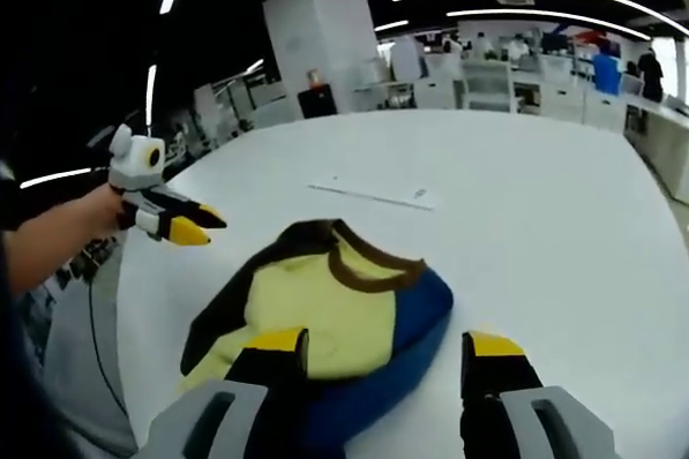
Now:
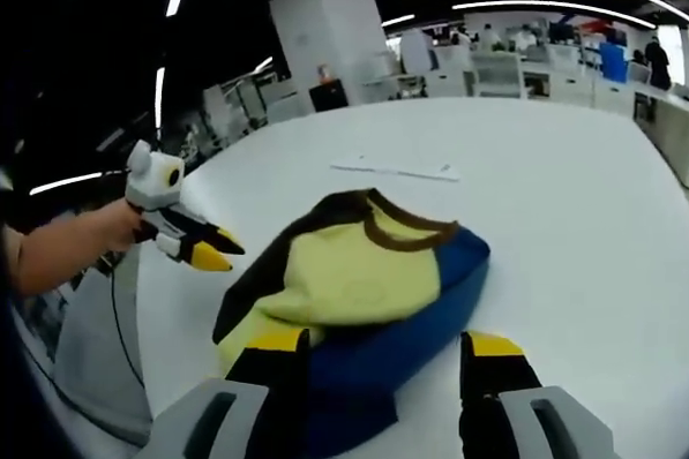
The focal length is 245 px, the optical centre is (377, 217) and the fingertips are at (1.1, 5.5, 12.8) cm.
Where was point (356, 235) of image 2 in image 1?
[319, 269]
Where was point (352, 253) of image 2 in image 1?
[314, 290]
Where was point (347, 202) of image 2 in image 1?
[312, 232]
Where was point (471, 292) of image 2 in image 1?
[430, 345]
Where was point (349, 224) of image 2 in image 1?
[313, 255]
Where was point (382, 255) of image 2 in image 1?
[344, 295]
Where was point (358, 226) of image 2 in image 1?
[322, 259]
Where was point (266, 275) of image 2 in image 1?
[226, 310]
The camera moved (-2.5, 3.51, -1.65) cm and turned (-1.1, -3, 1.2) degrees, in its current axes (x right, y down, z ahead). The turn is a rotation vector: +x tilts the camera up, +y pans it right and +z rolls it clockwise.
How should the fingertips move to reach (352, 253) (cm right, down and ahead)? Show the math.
Match in image 1: (314, 290)
Lens distortion: too large to triangulate
Depth by eye ≈ 25.7 cm
Right of the camera = (x - centre x) × depth / focal length = (352 - 377) × 25.7 / 245 = -2.6 cm
Down from the camera = (y - centre y) × depth / focal length = (253 - 217) × 25.7 / 245 = 3.8 cm
From the fingertips = (right, down, depth) - fingertips = (-2.6, 3.8, 25.7) - (1.1, 5.5, 12.8) = (-3.7, -1.7, 12.9) cm
Would the fingertips close on that exact spot? no
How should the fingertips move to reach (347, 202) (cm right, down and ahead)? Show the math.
Match in image 1: (312, 232)
Lens distortion: small
With the camera's turn undone = (312, 232) rotated by (1.1, 3, -1.2) degrees = (326, 228)
Shift in y = 228 - 202 = 26 px
Pixels from centre = 228 - 217 = 11 px
Depth = (focal length × move down - pixels from centre × move ahead) / shift = (245 × 3.51 - 11 × (-1.65)) / 26 = (859.95 - (-18.15)) / 26 = 878.1 / 26 = 33.8 cm
Right of the camera = (x - centre x) × depth / focal length = (347 - 377) × 33.8 / 245 = -4.1 cm
Down from the camera = (y - centre y) × depth / focal length = (202 - 217) × 33.8 / 245 = -2.1 cm
From the fingertips = (right, down, depth) - fingertips = (-4.1, -2.1, 33.8) - (1.1, 5.5, 12.8) = (-5.2, -7.6, 21.0) cm
Would the fingertips close on that exact spot? no
